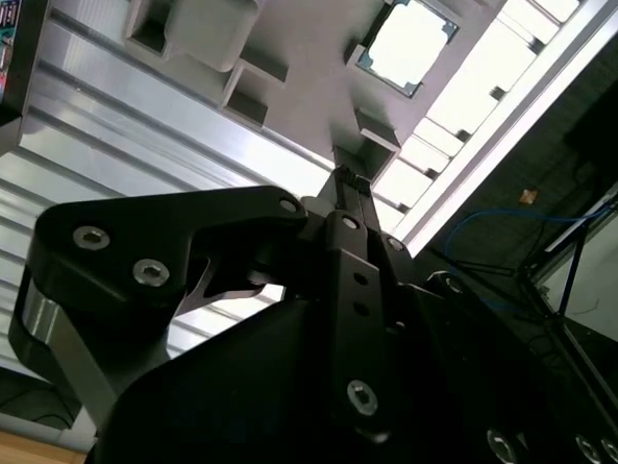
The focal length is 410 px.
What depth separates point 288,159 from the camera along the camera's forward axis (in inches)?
13.41

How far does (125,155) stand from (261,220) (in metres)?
0.274

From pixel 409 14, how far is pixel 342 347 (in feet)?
0.842

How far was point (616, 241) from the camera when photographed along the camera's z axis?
1213 mm

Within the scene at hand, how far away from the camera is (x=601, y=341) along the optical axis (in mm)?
1502

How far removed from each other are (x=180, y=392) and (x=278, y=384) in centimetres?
1.7

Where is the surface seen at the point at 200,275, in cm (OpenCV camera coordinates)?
(-2.8, 1.1, 10.8)

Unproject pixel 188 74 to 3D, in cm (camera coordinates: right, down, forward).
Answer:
(-8.9, -11.6, 30.2)

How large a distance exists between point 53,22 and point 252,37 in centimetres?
13.7

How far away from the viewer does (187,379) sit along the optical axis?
6.4cm

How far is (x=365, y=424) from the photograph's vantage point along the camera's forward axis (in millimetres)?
63

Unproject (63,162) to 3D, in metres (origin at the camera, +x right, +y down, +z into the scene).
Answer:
(-0.204, -0.058, 0.339)

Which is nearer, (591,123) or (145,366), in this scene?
(145,366)

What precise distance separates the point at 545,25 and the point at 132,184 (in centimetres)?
34.1

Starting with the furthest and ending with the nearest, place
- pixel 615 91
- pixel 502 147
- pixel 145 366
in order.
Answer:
pixel 615 91, pixel 502 147, pixel 145 366

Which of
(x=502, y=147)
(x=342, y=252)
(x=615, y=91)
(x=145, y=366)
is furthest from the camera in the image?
(x=615, y=91)

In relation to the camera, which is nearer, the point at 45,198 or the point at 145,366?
the point at 145,366

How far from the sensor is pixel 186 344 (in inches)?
18.23

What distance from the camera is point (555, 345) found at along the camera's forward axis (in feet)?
3.611

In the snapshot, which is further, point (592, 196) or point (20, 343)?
point (592, 196)

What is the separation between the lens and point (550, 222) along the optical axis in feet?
4.350

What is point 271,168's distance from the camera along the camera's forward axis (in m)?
0.346
